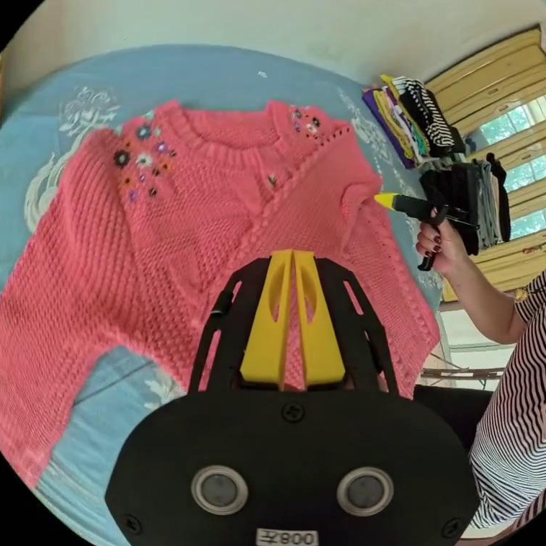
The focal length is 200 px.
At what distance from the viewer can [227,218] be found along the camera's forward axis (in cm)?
25.9

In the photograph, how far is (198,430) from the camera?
0.149ft

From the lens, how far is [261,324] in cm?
8.1

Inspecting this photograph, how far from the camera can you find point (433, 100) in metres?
0.571

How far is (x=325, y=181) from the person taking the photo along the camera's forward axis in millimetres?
329

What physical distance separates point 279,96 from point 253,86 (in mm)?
66

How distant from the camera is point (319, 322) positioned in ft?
0.263

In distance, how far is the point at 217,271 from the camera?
240mm

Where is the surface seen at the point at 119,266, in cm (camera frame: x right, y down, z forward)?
(-16.3, -0.5, 18.1)

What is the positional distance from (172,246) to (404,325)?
0.494m

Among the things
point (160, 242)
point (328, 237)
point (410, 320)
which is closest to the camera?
point (160, 242)

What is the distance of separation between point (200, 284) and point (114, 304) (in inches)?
3.88

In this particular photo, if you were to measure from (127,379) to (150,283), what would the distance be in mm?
116

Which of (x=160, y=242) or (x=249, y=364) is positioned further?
(x=160, y=242)

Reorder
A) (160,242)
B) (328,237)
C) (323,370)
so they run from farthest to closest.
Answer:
(328,237) → (160,242) → (323,370)

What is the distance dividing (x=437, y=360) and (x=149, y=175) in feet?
8.182

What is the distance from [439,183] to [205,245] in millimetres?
993

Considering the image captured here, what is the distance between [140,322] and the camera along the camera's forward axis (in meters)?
0.181

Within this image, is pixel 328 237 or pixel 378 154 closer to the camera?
pixel 328 237

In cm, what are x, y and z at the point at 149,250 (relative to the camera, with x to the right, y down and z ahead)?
(-13.9, -2.3, 20.4)

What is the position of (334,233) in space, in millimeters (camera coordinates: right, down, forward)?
(105, -68, 332)

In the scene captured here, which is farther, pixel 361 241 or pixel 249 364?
pixel 361 241

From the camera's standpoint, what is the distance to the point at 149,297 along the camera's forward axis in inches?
7.69
